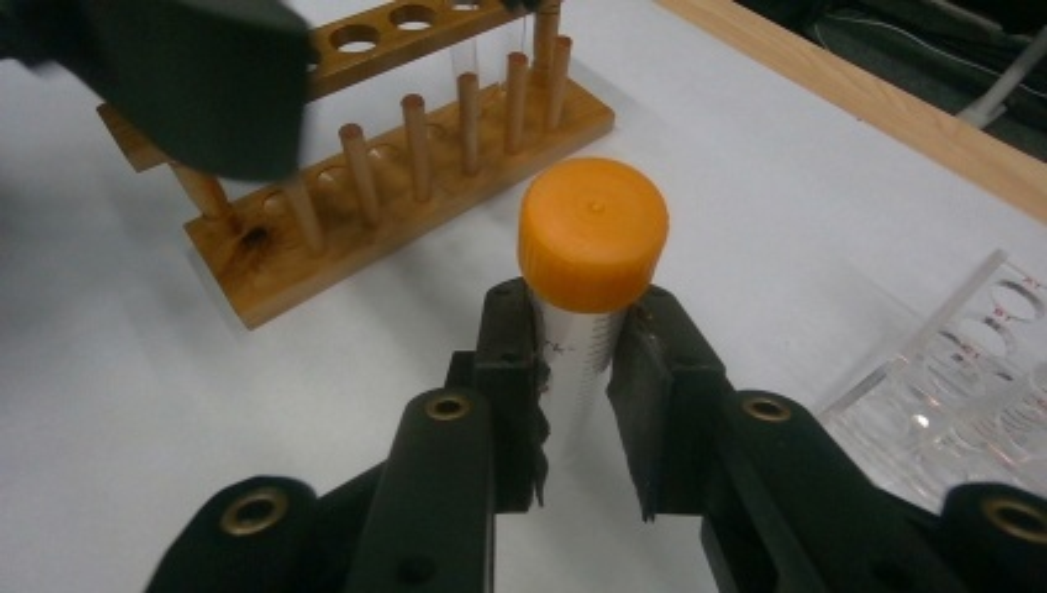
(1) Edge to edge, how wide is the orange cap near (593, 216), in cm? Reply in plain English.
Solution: The orange cap near (593, 216) is approximately 1.6 centimeters in width.
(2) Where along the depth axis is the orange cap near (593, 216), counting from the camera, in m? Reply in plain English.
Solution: The distance from the camera to the orange cap near (593, 216) is 0.060 meters.
